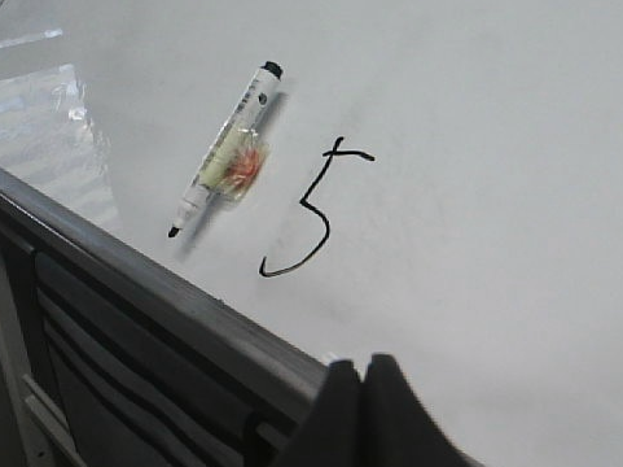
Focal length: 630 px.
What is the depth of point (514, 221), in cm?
30.8
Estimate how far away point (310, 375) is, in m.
0.33
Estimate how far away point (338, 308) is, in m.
0.34
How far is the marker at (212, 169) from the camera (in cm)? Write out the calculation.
Real span ≈ 13.7 cm
Opposite edges: (171, 236), (277, 65)
Apparent span = sqrt((277 - 171)^2 + (236 - 65)^2) = 201 px
Distance = focal length * real span / apparent span = 630 * 13.7 / 201 = 42.9 cm
